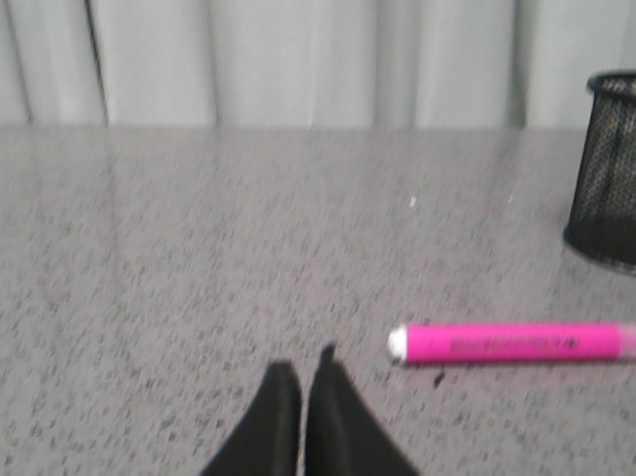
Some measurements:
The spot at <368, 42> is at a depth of 23.0 inches.
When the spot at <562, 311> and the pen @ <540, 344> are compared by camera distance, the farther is the spot at <562, 311>.
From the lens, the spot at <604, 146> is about 13.5 inches away.
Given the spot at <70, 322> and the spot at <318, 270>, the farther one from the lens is the spot at <318, 270>.
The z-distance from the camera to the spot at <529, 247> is 14.8 inches.
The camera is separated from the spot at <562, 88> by 24.5 inches.
